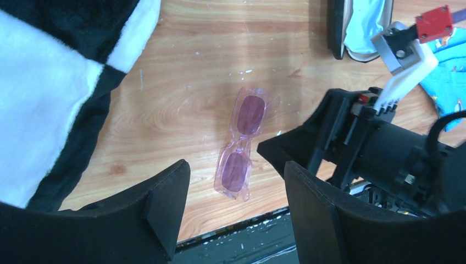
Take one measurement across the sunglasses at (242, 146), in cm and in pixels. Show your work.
True span ≈ 15.5 cm
Edge pixels: (227, 196), (261, 89)
Apparent span = √((261 - 227)² + (196 - 89)²) = 112 px
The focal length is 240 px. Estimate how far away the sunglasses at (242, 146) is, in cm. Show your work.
Depth = focal length × true span / apparent span = 240 × 15.5 / 112 = 33.2 cm
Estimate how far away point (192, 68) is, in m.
0.28
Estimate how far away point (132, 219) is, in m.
0.07
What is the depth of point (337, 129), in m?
0.20
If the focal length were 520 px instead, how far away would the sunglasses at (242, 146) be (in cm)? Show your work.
Depth = focal length × true span / apparent span = 520 × 15.5 / 112 = 72.0 cm
